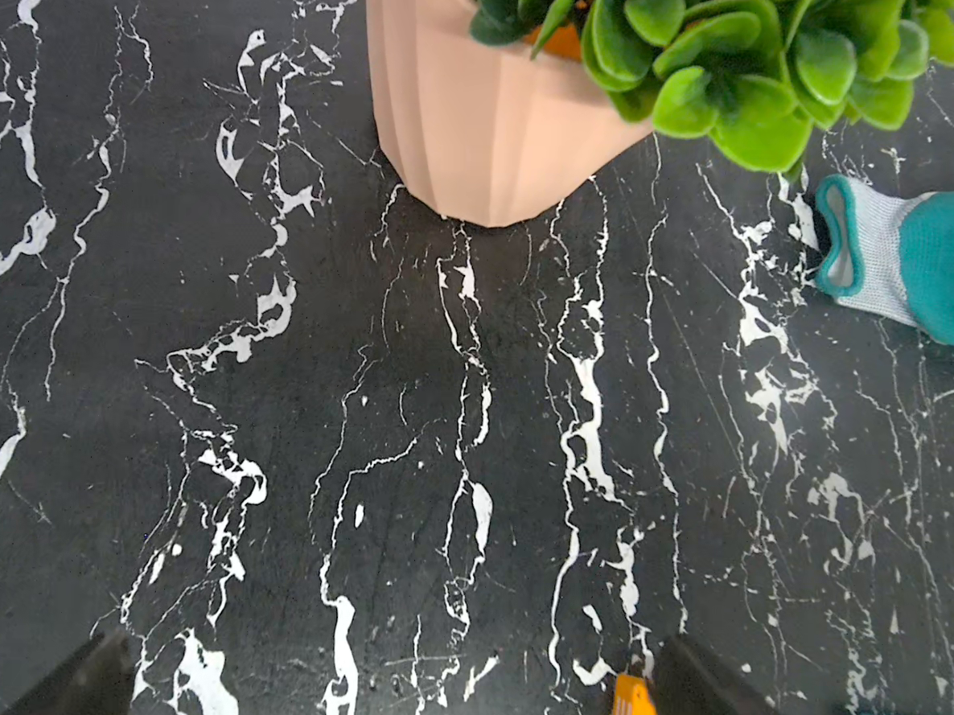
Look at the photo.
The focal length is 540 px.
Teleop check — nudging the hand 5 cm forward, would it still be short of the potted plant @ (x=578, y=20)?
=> Yes.
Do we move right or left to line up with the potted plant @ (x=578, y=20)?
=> Right, that's it.
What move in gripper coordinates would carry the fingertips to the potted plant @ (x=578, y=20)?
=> The gripper should go 4.4 cm right, 9.8 cm up and 9.0 cm forward.
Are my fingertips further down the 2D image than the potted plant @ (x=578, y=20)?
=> Yes.
